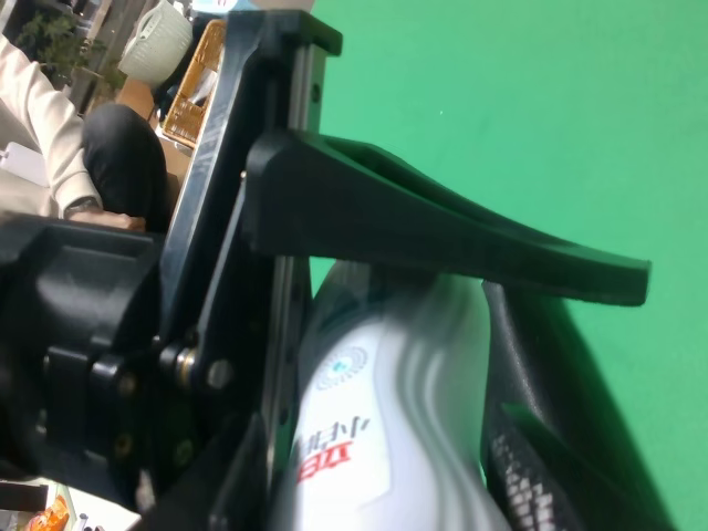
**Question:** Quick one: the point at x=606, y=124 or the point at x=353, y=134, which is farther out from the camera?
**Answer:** Probably the point at x=353, y=134.

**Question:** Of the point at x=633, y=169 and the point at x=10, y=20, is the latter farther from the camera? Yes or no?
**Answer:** Yes.

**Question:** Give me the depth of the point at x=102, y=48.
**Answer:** 2259 millimetres.

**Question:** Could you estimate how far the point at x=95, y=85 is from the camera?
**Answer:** The camera is 2244 millimetres from the point at x=95, y=85.

